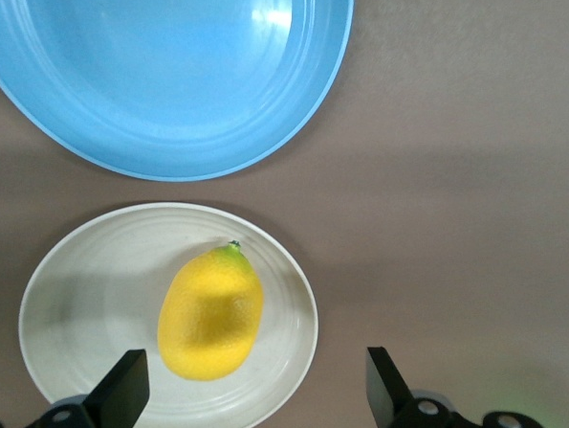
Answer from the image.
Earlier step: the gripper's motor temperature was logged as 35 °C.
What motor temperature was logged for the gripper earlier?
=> The gripper's motor temperature was logged as 35 °C.
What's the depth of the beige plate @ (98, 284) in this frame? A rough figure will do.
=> The range from the camera to the beige plate @ (98, 284) is 25 cm.
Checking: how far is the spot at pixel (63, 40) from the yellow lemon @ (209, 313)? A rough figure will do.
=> The actual distance between the spot at pixel (63, 40) and the yellow lemon @ (209, 313) is close to 17 cm.
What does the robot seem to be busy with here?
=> Possibly moving fruit between plates
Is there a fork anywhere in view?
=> No, there isn't
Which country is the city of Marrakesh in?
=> Marrakesh is in Morocco.
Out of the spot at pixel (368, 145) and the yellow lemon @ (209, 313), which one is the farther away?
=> In terms of distance to the camera, between the spot at pixel (368, 145) and the yellow lemon @ (209, 313) the larger belongs to the spot at pixel (368, 145).
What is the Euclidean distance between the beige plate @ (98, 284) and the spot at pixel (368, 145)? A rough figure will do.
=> A string stretched from the beige plate @ (98, 284) to the spot at pixel (368, 145) would measure 20 cm.
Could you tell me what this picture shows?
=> A yellow lemon sits on a whitish plate below a partly visible blue plate, with two dark gripper fingers at the bottom edge.
